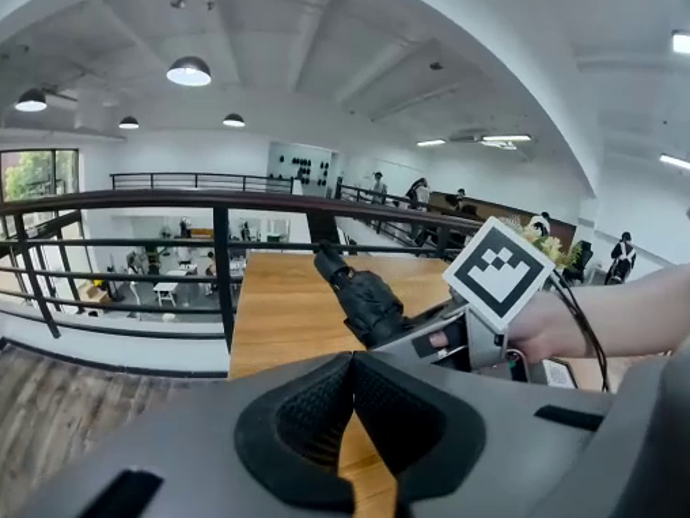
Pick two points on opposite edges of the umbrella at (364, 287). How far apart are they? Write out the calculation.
Physical span ~ 6.6 cm
Endpoints: (341, 305), (380, 276)
Apparent span = sqrt((380 - 341)**2 + (305 - 276)**2) = 49 px
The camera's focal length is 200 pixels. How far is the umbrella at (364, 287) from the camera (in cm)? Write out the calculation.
Distance from the camera = focal length * physical span / apparent span = 200 * 6.6 / 49 = 26.9 cm
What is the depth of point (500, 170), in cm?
507.8
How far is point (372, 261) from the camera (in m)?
0.961
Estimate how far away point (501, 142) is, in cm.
422.5
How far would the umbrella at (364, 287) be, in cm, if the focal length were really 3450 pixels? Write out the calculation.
Distance from the camera = focal length * physical span / apparent span = 3450 * 6.6 / 49 = 464.7 cm
